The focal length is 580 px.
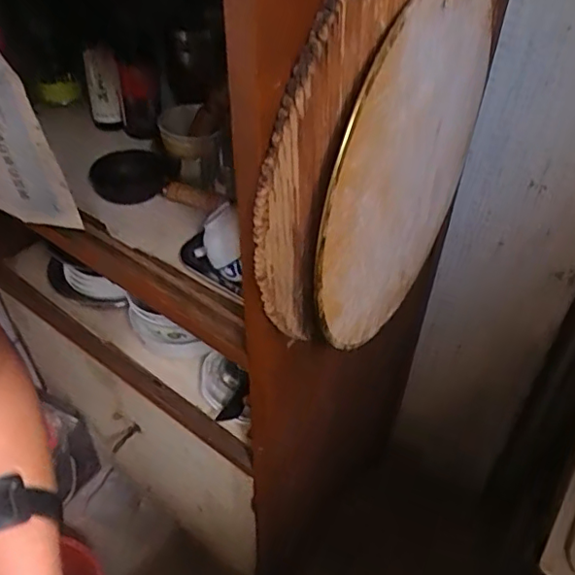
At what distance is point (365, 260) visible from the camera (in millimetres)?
594

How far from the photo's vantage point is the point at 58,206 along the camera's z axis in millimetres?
687

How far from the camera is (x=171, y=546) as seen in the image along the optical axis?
1307mm

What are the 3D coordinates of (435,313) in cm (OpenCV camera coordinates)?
(28.6, 5.0, 111.8)

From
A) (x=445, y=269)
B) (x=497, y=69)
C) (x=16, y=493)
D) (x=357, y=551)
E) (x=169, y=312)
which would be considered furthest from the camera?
(x=357, y=551)

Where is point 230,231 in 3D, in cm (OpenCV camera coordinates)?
(-6.8, -6.7, 69.3)

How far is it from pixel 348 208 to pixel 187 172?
1.338 ft

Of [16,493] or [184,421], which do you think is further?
[184,421]

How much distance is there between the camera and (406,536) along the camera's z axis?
122.6 cm

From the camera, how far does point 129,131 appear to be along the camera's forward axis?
3.156 feet

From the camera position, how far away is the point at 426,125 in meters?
0.597

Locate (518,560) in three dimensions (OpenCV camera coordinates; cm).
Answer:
(43.5, 51.5, 109.1)

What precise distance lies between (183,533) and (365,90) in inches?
45.42

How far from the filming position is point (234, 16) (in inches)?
15.79

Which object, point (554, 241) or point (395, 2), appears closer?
point (395, 2)

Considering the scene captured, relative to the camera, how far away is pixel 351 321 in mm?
634

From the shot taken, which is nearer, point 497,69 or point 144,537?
point 497,69

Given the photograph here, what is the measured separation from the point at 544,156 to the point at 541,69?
0.410 feet

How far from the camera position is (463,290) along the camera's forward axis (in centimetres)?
105.2

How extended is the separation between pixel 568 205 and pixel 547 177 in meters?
0.054

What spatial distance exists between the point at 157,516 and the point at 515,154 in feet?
3.510

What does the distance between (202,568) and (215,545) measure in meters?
0.094

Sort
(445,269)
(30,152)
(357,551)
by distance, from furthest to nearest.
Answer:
1. (357,551)
2. (445,269)
3. (30,152)
